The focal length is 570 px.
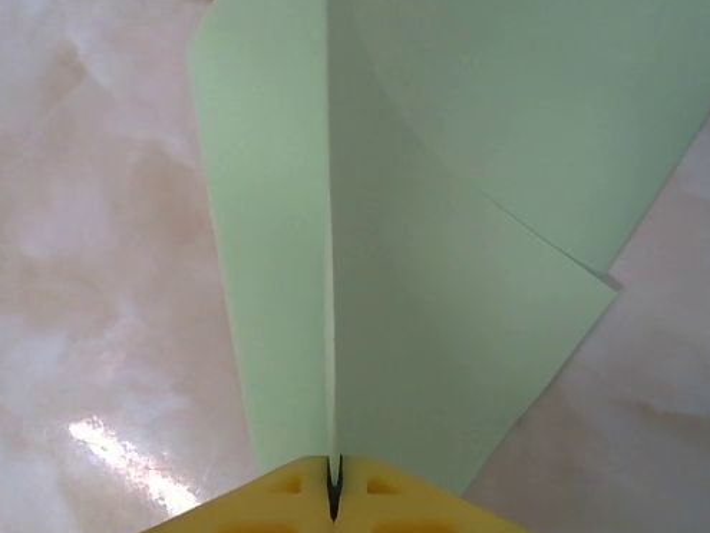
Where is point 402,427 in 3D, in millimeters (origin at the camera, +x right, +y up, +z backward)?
(9, -30, -106)

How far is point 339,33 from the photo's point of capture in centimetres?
11.9

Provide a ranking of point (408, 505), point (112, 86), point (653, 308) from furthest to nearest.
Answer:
1. point (112, 86)
2. point (653, 308)
3. point (408, 505)

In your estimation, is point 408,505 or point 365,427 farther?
point 365,427

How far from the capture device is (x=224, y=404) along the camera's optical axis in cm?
11.3

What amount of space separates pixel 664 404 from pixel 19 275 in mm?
135

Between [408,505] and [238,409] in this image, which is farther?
[238,409]

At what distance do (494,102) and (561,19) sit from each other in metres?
0.021

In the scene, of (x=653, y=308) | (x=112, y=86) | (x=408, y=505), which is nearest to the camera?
(x=408, y=505)

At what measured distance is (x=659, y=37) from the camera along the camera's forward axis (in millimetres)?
110

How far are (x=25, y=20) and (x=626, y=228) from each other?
14.2 cm

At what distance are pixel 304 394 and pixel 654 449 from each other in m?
0.065

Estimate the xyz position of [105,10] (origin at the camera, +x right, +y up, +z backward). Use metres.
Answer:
(-0.058, 0.059, -0.129)

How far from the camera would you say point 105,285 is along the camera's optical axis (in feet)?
0.395

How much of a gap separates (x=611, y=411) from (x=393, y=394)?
1.56 inches

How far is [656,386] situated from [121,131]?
12.0cm

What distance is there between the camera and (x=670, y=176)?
107mm

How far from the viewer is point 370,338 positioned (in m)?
0.109

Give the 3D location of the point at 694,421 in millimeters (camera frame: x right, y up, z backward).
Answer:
(60, -28, -101)

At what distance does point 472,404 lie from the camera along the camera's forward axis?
0.106 metres

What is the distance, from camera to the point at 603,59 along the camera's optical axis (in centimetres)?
11.0

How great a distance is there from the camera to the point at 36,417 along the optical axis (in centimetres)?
11.9
